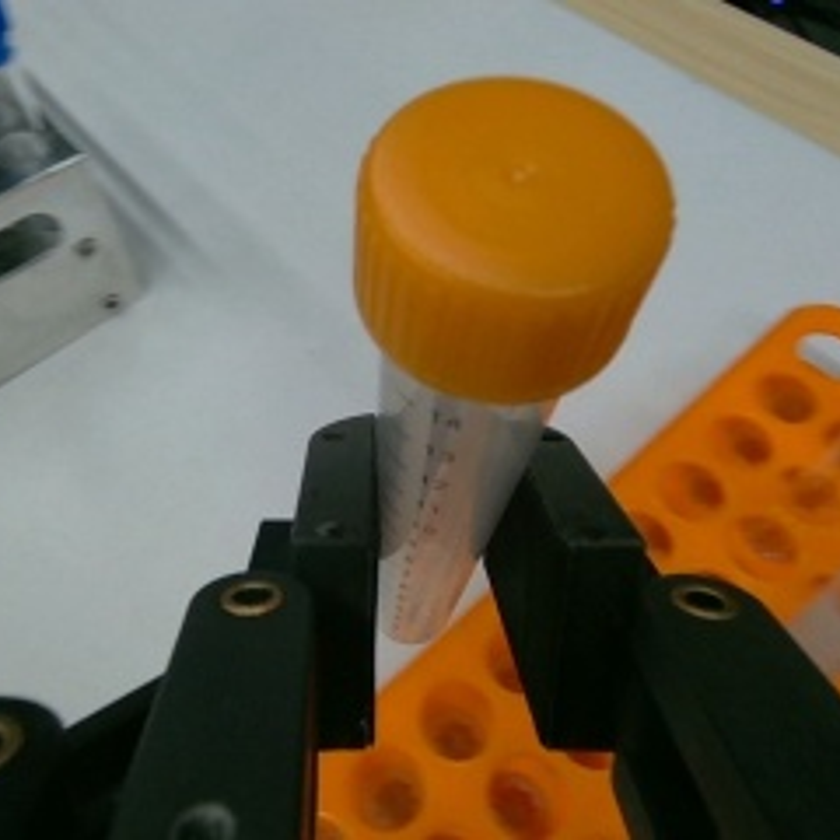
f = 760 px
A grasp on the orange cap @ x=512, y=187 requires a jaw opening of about 2cm.
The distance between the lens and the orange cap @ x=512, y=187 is 5cm.
